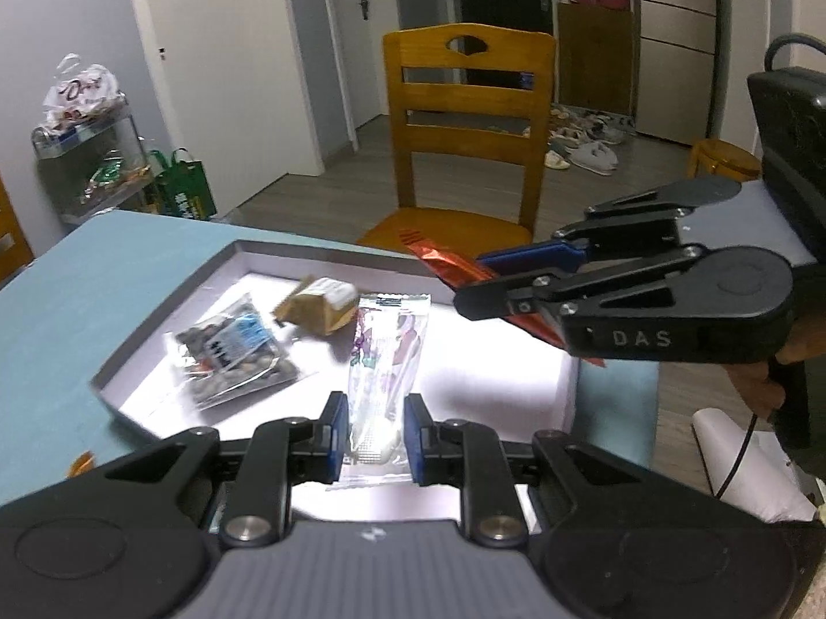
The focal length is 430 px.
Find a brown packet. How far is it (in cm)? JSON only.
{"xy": [321, 306], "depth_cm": 32.0}
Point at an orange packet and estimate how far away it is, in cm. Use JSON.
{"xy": [455, 270], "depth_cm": 20.6}
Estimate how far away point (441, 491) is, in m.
0.22
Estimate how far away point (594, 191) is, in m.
2.06
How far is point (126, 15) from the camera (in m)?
1.22
